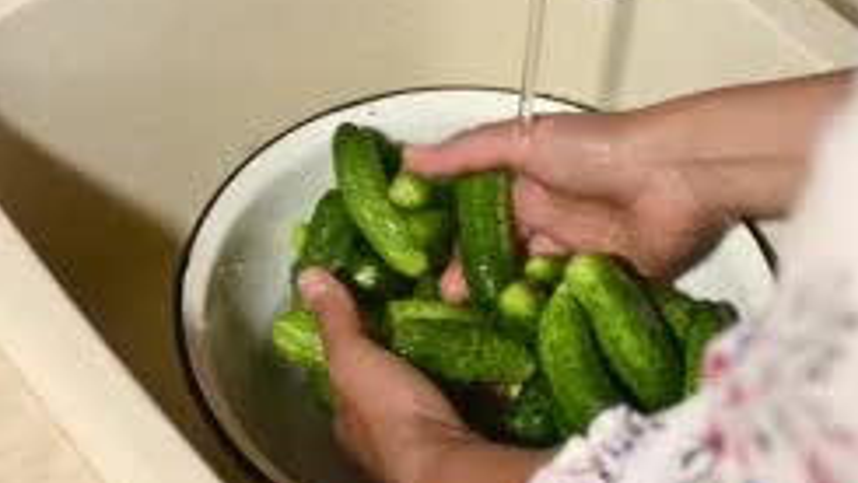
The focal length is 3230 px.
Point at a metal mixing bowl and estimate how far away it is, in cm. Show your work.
Location: (260, 292)
Opposite edges: (204, 411), (576, 110)
Apparent span = sqrt((576 - 204)^2 + (411 - 110)^2) = 479 px
True span: about 25.9 cm
Depth = focal length * true span / apparent span = 3230 * 25.9 / 479 = 174.6 cm
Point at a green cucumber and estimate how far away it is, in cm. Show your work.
Location: (628, 330)
Opposite edges: (583, 257), (670, 404)
Apparent span = sqrt((670 - 583)^2 + (404 - 257)^2) = 171 px
True span: about 8.9 cm
Depth = focal length * true span / apparent span = 3230 * 8.9 / 171 = 168.1 cm
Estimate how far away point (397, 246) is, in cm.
174.2
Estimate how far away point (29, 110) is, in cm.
178.8
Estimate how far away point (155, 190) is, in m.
1.874
